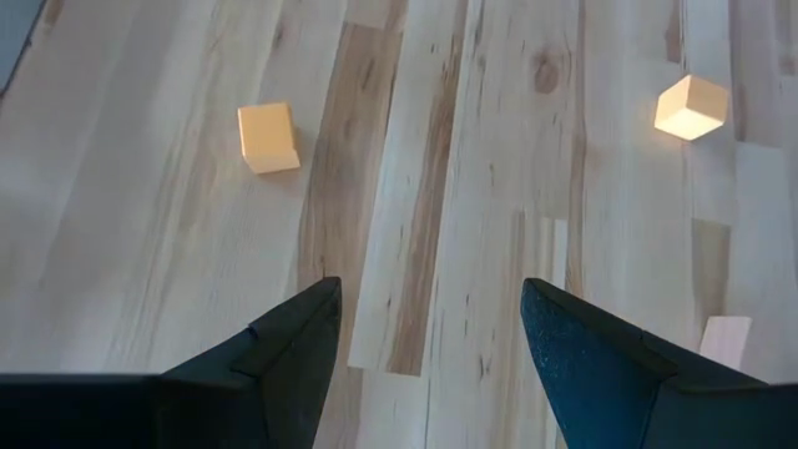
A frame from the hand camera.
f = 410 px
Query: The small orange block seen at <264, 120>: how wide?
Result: about 2.8 cm
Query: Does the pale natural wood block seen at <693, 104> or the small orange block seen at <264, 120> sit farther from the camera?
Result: the pale natural wood block
